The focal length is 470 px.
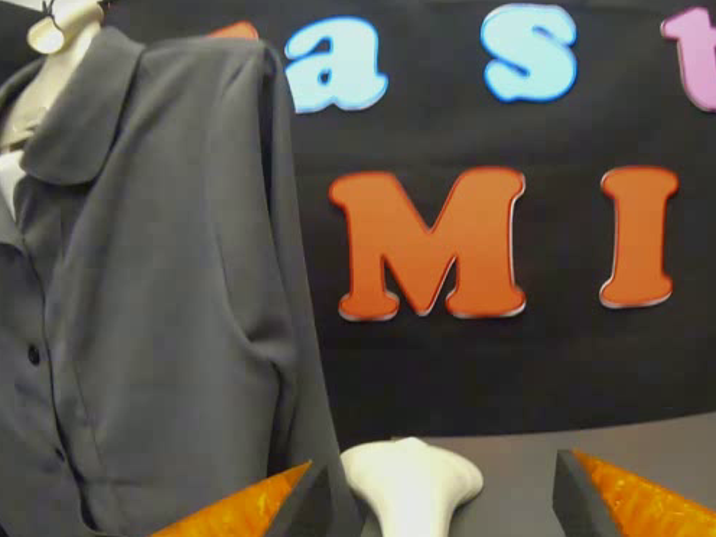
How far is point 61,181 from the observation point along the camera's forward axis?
28.1 centimetres

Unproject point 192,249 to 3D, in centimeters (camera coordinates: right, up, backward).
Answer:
(-10.1, 1.4, -27.6)

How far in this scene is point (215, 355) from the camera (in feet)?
0.865

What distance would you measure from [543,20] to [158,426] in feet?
3.569

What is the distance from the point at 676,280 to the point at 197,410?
98.3 cm

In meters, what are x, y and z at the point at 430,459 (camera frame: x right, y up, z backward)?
(0.057, -0.188, -0.373)

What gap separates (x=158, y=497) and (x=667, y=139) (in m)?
1.100

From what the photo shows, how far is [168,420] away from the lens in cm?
28.2

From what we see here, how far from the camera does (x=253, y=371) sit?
0.254m

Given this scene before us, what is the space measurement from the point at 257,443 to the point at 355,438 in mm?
874

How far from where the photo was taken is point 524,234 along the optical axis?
92.1cm

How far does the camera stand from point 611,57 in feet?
2.735

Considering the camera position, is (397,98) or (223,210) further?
(397,98)

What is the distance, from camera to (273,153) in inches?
11.40

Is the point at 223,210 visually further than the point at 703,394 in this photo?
No

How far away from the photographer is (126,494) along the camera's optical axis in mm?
294

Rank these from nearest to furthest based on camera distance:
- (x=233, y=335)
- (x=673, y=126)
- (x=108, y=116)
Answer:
(x=233, y=335), (x=108, y=116), (x=673, y=126)

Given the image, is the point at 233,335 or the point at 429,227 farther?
the point at 429,227

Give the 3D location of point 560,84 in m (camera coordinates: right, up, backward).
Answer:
(0.412, 0.455, -0.866)

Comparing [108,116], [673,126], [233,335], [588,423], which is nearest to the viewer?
[233,335]

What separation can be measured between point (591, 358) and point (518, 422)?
23.6 centimetres

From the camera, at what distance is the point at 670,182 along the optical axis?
32.88 inches

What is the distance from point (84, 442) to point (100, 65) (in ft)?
1.046
